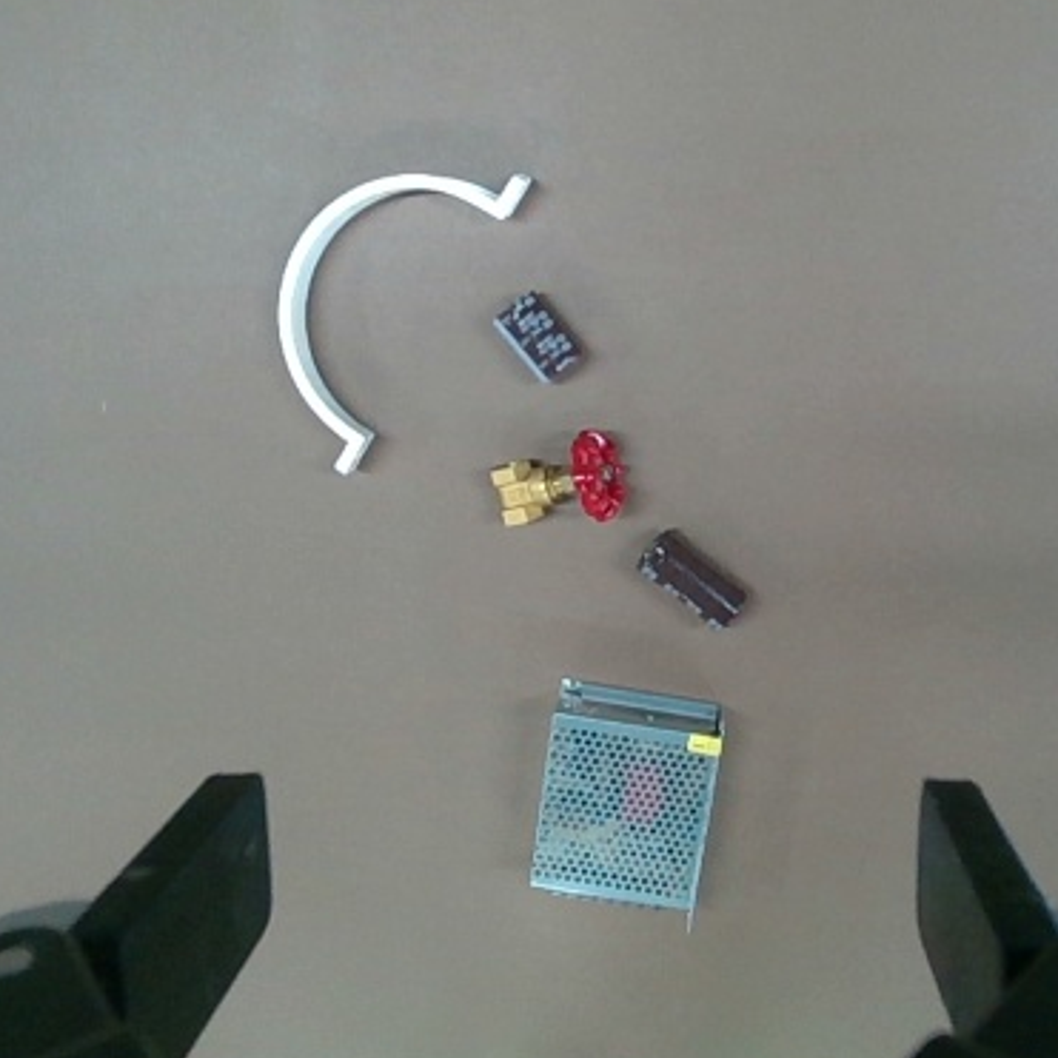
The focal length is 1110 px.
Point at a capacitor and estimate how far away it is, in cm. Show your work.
Location: (691, 574)
Edges: (648, 543), (738, 618)
Size in pixels = √((738 - 648)² + (618 - 543)²) = 117 px
Real size ≈ 6.8 cm
Distance from the camera = focal length · real size / size in pixels = 1110 · 6.8 / 117 = 64.5 cm
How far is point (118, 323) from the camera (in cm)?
65.4
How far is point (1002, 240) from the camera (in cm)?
63.1
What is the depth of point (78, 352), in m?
0.66
